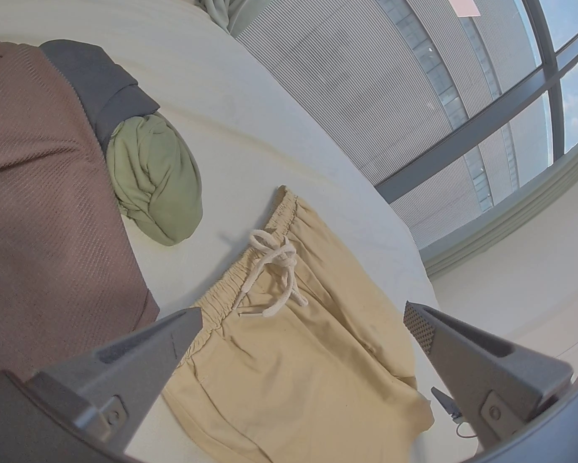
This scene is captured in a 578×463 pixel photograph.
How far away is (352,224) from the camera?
577mm

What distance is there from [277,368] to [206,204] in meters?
0.192

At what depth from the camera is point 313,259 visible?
10.92 inches

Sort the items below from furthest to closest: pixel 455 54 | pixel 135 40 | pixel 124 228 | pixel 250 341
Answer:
pixel 455 54
pixel 135 40
pixel 250 341
pixel 124 228

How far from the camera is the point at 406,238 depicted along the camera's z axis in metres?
1.174

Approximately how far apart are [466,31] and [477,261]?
71.79 inches

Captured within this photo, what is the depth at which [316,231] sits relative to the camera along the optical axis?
33.8 centimetres

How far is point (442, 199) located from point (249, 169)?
158.7 centimetres

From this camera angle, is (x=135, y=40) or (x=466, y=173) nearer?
(x=135, y=40)

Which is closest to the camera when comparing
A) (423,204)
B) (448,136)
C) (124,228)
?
(124,228)

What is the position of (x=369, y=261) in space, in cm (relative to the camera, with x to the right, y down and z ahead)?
(20.2, 8.0, 53.4)

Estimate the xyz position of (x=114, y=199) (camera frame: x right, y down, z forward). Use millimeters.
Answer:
(-137, -21, 143)

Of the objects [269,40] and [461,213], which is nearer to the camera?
[269,40]

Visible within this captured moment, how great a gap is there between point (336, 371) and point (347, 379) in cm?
2.5

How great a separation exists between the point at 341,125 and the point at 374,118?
204 millimetres

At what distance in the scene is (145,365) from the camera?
0.056 metres

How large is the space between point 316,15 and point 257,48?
0.330 m

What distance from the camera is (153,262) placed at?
17.3 cm

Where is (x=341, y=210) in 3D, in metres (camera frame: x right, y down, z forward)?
(0.137, -0.053, 0.559)

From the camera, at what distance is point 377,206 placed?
989 millimetres

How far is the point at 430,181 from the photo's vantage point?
1266 millimetres

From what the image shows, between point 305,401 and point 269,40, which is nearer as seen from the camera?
point 305,401

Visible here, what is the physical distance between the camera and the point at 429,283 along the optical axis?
110.4 cm
